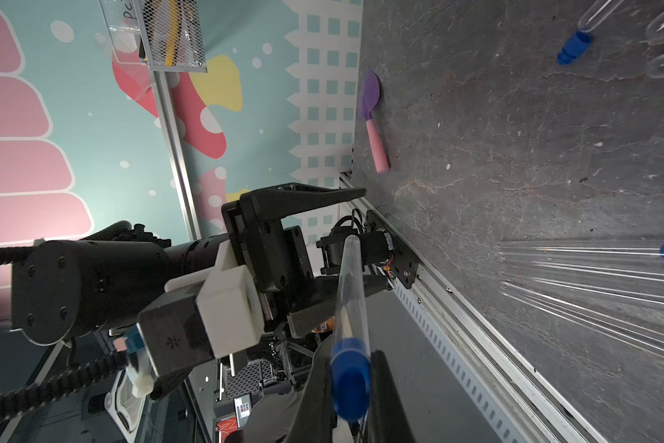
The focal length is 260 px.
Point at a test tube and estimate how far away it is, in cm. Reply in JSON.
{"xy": [351, 353], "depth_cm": 9.0}
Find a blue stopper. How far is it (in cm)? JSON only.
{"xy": [578, 43], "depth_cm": 21.3}
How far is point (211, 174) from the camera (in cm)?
66.5
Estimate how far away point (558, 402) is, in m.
0.275
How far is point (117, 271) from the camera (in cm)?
15.8
